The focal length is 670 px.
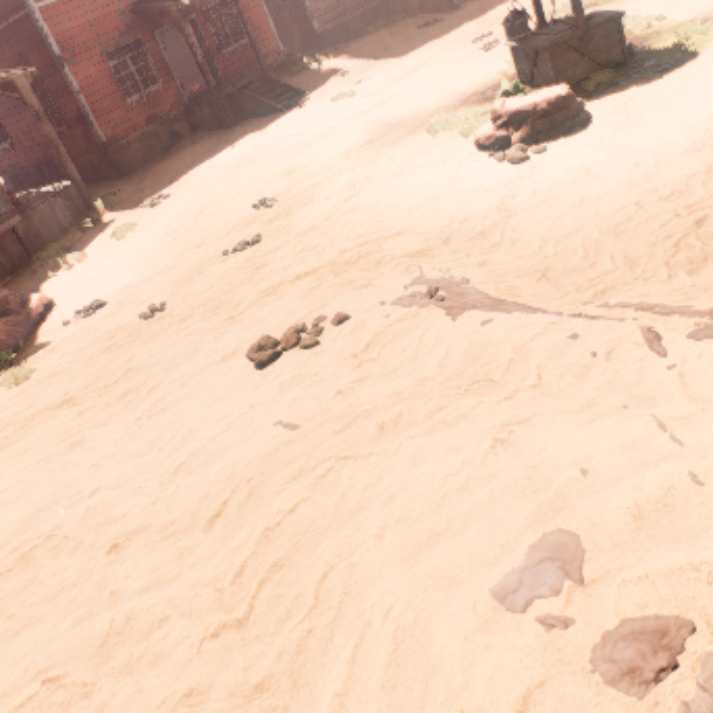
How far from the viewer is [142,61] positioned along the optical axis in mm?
17912

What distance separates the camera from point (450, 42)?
17.2 meters

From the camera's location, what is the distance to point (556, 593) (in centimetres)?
176

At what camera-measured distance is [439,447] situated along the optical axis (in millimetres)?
2686

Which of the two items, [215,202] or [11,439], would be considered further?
[215,202]

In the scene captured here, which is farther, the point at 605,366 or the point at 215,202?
the point at 215,202

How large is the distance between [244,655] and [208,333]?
185 inches

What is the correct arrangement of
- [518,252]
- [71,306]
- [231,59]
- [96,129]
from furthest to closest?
1. [231,59]
2. [96,129]
3. [71,306]
4. [518,252]

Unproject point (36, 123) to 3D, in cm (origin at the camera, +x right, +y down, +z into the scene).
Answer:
(-976, -709, 1856)

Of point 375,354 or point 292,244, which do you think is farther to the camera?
point 292,244

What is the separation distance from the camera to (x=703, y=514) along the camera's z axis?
1.72 metres

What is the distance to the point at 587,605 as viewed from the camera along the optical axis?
168 cm

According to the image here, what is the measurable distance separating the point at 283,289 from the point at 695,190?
4.29 m

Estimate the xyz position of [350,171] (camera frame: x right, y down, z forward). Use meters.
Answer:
(-0.13, -3.29, 11.34)

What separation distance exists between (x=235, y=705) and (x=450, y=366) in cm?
192

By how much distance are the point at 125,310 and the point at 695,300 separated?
279 inches

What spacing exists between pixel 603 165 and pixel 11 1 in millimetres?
15714

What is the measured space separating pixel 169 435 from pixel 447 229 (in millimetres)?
4479

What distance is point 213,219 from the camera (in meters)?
11.9

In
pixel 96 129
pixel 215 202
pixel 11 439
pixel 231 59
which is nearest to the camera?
pixel 11 439

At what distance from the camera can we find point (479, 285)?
642cm

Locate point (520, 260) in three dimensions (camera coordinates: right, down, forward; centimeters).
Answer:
(162, -101, 680)

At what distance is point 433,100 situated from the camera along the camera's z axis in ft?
41.9
